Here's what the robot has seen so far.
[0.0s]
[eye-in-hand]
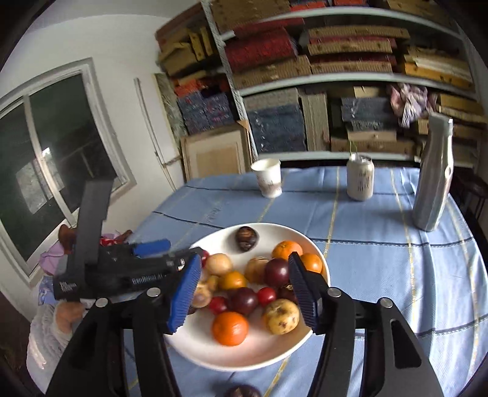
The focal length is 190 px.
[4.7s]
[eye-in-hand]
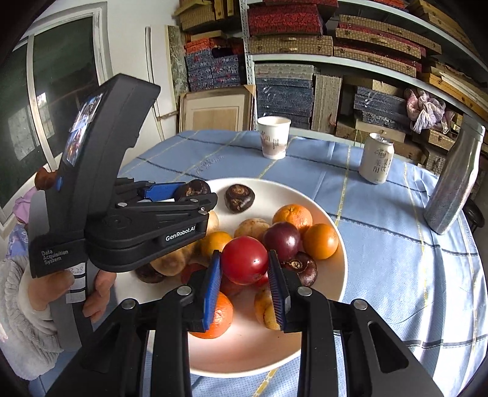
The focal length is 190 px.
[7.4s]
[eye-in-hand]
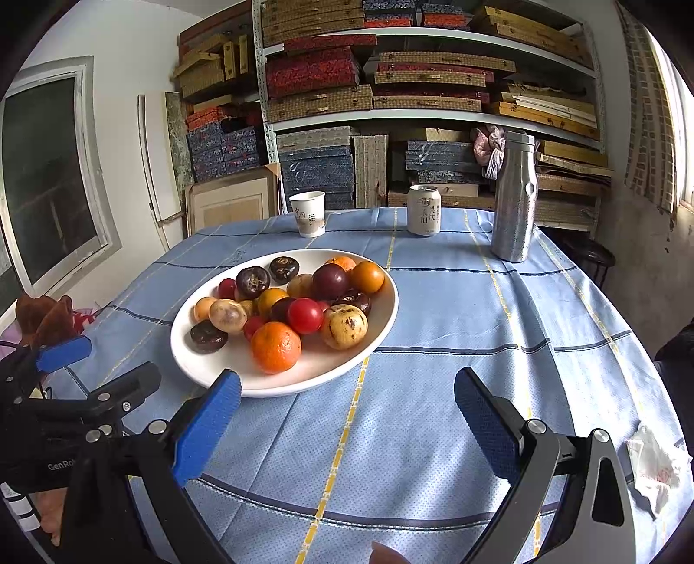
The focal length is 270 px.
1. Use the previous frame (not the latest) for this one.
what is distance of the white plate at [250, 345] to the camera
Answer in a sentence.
I'd say 13.0 cm.
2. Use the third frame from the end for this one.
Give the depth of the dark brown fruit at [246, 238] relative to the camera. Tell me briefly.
32.5 cm or so.
